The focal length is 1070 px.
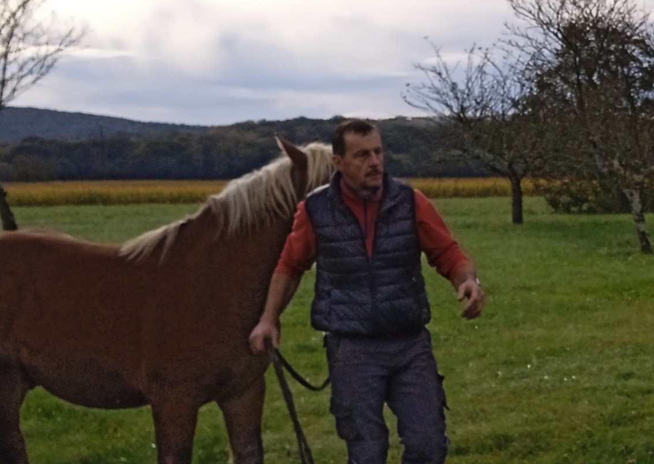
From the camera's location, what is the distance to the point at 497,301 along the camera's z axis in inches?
567

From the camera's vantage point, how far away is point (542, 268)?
1810cm

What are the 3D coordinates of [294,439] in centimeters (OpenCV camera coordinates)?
(-23, 149, 762)

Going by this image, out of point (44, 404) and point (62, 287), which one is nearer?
point (62, 287)

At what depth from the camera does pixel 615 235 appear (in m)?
25.4

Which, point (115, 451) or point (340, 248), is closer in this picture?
point (340, 248)

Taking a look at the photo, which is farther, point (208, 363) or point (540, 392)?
point (540, 392)

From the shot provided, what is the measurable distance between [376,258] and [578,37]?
21.7 m

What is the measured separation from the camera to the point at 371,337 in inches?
172

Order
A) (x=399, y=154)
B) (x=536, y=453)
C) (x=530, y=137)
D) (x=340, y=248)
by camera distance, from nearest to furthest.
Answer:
(x=340, y=248) < (x=536, y=453) < (x=399, y=154) < (x=530, y=137)

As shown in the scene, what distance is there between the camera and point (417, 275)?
4.41 meters

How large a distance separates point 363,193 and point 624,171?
1847cm

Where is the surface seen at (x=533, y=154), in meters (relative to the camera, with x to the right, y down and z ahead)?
(5.79, -2.18, 30.49)

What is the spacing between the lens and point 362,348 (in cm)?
440

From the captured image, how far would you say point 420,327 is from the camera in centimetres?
444

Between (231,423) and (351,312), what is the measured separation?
1.09 meters

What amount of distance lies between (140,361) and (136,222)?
2619cm

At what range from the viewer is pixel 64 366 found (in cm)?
506

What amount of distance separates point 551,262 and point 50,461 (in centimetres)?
1342

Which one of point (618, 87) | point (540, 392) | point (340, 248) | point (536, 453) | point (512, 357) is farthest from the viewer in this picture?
point (618, 87)

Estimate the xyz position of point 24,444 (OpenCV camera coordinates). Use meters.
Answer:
(-1.51, 1.06, 5.24)

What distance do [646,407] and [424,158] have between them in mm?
27175

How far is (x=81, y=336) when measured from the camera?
16.5 ft
